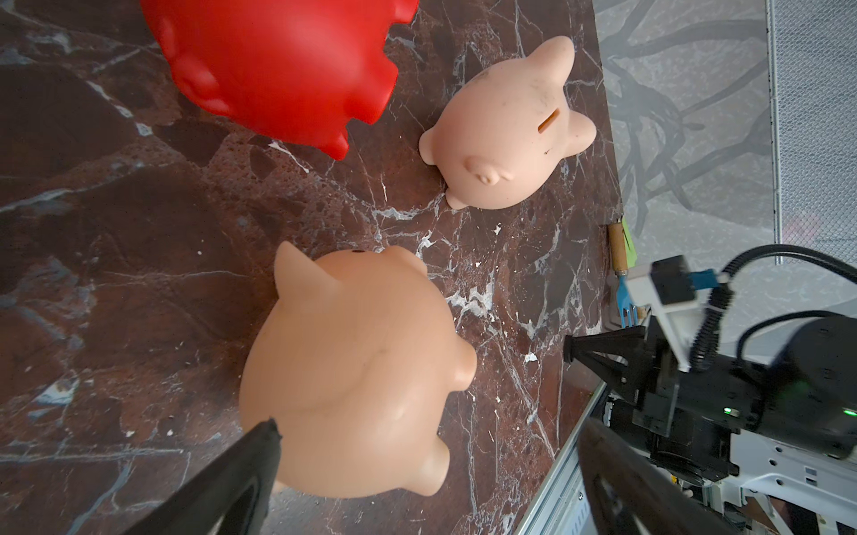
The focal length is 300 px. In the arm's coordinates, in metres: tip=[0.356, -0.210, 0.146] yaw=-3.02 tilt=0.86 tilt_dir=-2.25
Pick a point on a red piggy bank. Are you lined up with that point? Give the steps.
Red piggy bank: at (284, 65)
Going straight down, the gripper lands at: (374, 406)
Error right in the image ≈ -0.035 m
Error up in the image ≈ 0.127 m
Image right, in the arm's axes = (cos(yaw), sin(yaw)) = (cos(-3.02), sin(-3.02)) = (-0.993, -0.121)
Image up, in the arm's axes = (-sin(yaw), cos(yaw)) = (0.121, -0.993)
Move = error right × image right + error up × image up = -0.035 × (-0.993, -0.121) + 0.127 × (0.121, -0.993) = (0.050, -0.122) m
Goal = tip + move = (0.356, -0.210) + (0.050, -0.122) = (0.406, -0.332) m
Distance to move = √(0.050² + (-0.122)²) = 0.132 m
Lined up (within 0.02 m)? 0.132 ≥ 0.02, so no
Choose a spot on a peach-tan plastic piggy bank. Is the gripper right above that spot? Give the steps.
Peach-tan plastic piggy bank: at (507, 129)
Going straight down, the gripper lands at: (374, 406)
Error right in the image ≈ 0.105 m
Error up in the image ≈ 0.147 m
Image right, in the arm's axes = (cos(yaw), sin(yaw)) = (cos(-3.02), sin(-3.02)) = (-0.993, -0.121)
Image up, in the arm's axes = (-sin(yaw), cos(yaw)) = (0.121, -0.993)
Move = error right × image right + error up × image up = 0.105 × (-0.993, -0.121) + 0.147 × (0.121, -0.993) = (-0.086, -0.159) m
Goal = tip + move = (0.356, -0.210) + (-0.086, -0.159) = (0.270, -0.369) m
Distance to move = √((-0.086)² + (-0.159)²) = 0.181 m
Lined up (within 0.02 m)? 0.181 ≥ 0.02, so no
